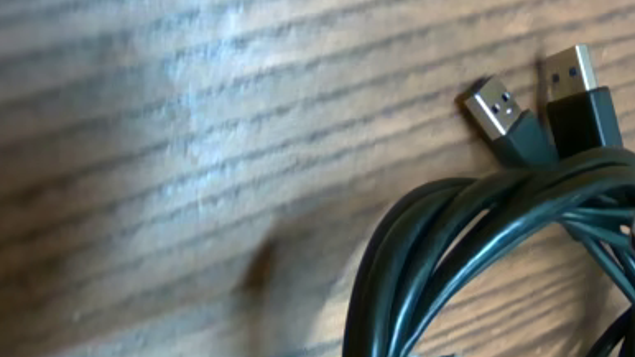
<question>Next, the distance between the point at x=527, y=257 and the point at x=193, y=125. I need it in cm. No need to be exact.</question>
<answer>10 cm.</answer>
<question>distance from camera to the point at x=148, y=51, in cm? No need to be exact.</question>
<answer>11 cm.</answer>
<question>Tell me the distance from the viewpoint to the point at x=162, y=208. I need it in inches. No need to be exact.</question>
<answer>4 in.</answer>
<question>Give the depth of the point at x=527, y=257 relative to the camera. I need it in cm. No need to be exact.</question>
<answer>15 cm.</answer>
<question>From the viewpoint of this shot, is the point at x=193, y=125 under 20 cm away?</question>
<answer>Yes.</answer>
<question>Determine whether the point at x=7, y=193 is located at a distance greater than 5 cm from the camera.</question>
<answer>Yes.</answer>
